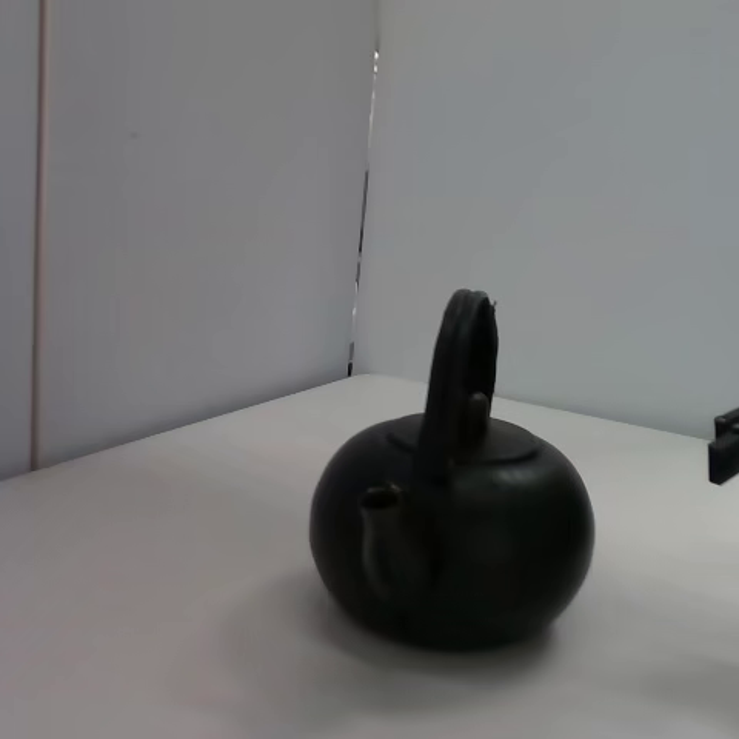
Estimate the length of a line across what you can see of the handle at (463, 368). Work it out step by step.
True span ≈ 8.5 cm
Opposite edges: (444, 476), (478, 293)
Apparent span = √((478 − 444)² + (476 − 293)²) = 186 px
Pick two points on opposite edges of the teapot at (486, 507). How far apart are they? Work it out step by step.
True span ≈ 11.9 cm
Opposite edges: (376, 425), (582, 578)
Apparent span = √((582 − 376)² + (578 − 425)²) = 257 px
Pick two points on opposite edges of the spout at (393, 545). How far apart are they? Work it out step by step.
True span ≈ 2.4 cm
Opposite edges: (362, 556), (422, 536)
Apparent span = √((422 − 362)² + (556 − 536)²) = 63 px
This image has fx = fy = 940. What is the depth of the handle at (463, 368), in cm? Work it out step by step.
Distance = focal length × true span / apparent span = 940 × 8.5 / 186 = 43.0 cm
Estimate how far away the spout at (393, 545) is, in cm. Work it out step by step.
Distance = focal length × true span / apparent span = 940 × 2.4 / 63 = 35.8 cm
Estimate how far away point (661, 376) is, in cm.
85.1
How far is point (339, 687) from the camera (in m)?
0.379
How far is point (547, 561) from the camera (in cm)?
40.6
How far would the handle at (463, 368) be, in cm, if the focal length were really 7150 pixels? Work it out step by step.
Distance = focal length × true span / apparent span = 7150 × 8.5 / 186 = 326.7 cm
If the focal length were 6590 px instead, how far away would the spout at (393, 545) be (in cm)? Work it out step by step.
Distance = focal length × true span / apparent span = 6590 × 2.4 / 63 = 251.0 cm
